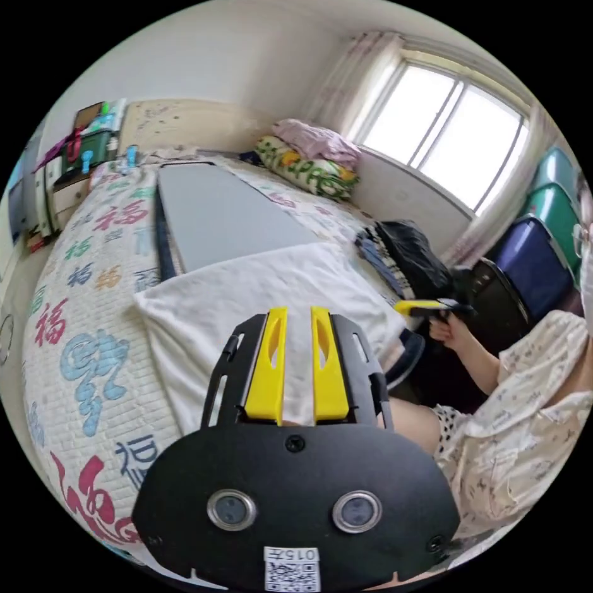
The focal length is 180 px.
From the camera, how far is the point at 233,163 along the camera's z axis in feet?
4.614

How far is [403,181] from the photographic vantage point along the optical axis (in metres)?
1.269

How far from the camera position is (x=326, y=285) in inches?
19.58

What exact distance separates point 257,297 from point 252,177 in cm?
125.6

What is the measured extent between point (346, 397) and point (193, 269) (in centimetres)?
42.7

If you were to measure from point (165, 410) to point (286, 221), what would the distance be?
723 millimetres

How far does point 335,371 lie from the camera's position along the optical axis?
74 mm

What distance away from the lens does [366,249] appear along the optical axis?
779 mm

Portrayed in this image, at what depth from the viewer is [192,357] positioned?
261 mm

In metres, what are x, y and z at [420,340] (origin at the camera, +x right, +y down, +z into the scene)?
(0.345, 0.120, 0.412)

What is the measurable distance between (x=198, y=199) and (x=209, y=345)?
2.161 ft

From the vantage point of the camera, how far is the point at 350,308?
0.474 metres

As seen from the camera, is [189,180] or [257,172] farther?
[257,172]

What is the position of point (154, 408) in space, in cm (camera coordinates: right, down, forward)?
(-22.4, 17.1, 18.8)

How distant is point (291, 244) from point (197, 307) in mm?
368

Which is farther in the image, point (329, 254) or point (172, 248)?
point (329, 254)

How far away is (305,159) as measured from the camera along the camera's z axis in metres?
1.275

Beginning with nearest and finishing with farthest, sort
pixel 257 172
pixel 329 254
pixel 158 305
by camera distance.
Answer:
pixel 158 305 → pixel 329 254 → pixel 257 172

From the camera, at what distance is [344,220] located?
113.4cm

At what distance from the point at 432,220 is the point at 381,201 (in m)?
0.533

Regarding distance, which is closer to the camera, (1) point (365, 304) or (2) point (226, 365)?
(2) point (226, 365)

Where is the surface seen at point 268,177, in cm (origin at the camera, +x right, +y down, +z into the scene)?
(-24.6, -105.2, 135.5)

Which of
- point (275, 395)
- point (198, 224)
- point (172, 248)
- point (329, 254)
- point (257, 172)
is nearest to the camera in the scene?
point (275, 395)
